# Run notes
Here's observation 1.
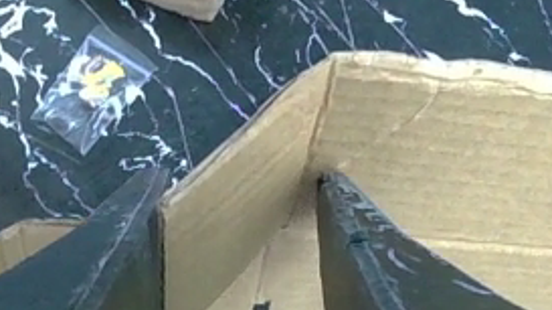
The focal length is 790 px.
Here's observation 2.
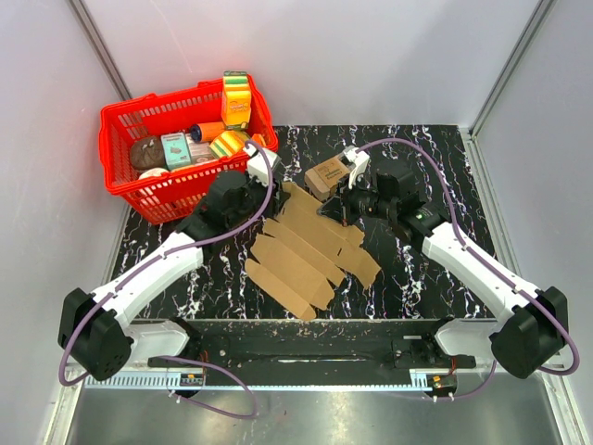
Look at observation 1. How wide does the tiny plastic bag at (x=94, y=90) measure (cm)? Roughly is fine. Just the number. 4
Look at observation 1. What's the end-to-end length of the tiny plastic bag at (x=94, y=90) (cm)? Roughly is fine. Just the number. 6
